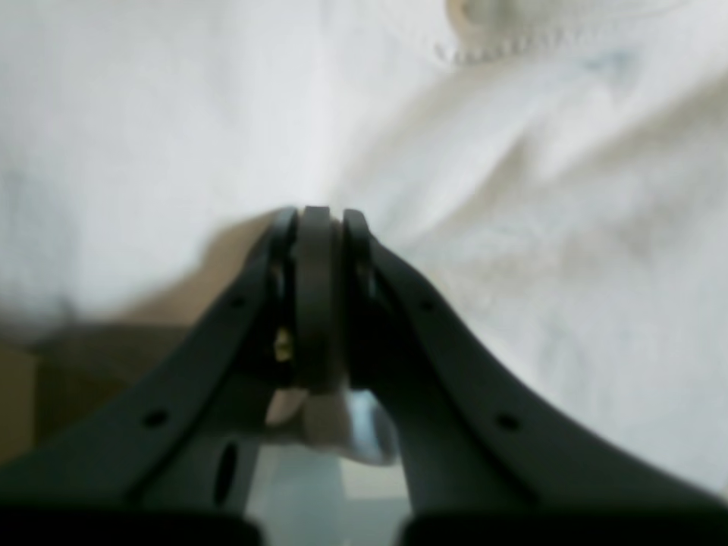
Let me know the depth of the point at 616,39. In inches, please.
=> Estimated at 6.6 in.
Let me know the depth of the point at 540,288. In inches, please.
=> Estimated at 5.7 in.
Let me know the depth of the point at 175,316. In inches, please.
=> Estimated at 4.5 in.
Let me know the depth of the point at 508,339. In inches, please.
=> Estimated at 5.5 in.
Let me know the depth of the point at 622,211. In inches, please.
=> Estimated at 6.2 in.
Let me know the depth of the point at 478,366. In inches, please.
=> Estimated at 2.7 in.
